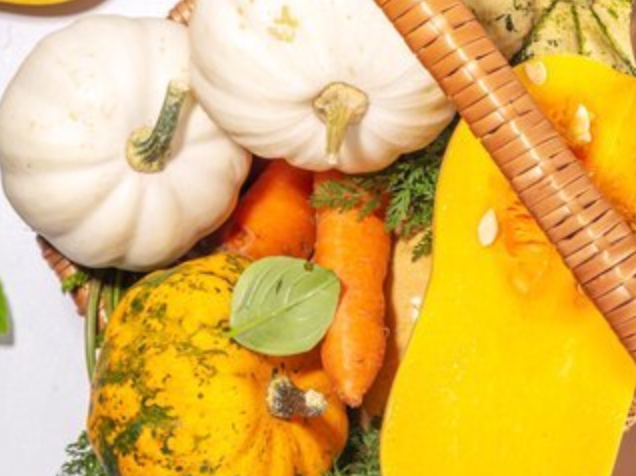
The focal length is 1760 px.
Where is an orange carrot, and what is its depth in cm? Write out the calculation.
Location: (357, 297)
Edge pixels: (339, 173), (359, 405)
Span in pixels = √((359 - 339)² + (405 - 173)²) = 233 px
Real span ≈ 9.0 cm
Distance from the camera = focal length × real span / span in pixels = 1760 × 9.0 / 233 = 68.0 cm
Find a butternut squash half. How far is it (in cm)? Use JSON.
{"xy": [527, 333], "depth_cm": 59.6}
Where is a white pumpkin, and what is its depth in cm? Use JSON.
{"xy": [309, 59], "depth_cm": 62.3}
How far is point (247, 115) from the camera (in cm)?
63.4
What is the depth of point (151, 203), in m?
0.651
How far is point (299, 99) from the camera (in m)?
0.630
